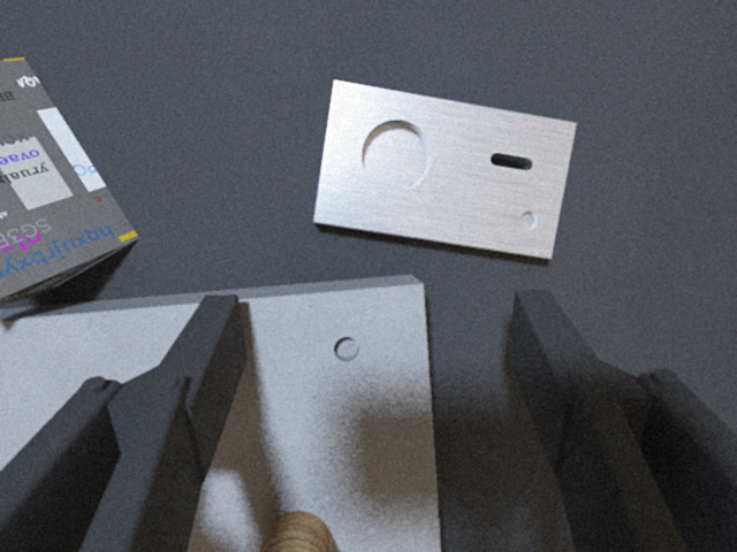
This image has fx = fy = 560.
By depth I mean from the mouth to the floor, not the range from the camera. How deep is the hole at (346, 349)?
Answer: 0.2 inches.
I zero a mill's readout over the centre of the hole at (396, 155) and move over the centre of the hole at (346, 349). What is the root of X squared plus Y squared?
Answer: 2.4 inches.
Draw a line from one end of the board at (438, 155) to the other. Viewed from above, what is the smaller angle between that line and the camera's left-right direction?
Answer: 9 degrees.
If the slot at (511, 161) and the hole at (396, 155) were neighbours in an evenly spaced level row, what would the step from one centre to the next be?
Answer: 1.5 inches.
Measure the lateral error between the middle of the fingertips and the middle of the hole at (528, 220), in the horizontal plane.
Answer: 2.4 inches.
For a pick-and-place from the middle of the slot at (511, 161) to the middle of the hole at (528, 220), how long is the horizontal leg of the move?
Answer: 0.8 inches.
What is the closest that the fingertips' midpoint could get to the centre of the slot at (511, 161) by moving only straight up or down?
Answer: 2.6 inches.
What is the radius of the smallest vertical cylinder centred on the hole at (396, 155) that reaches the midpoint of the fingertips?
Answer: 2.0 inches.
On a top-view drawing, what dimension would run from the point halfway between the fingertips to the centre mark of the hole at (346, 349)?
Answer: 0.5 inches.
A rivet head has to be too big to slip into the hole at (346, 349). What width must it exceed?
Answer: 0.3 inches.
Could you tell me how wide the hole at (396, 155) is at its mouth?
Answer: 0.9 inches.
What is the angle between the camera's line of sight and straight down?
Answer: 8 degrees.
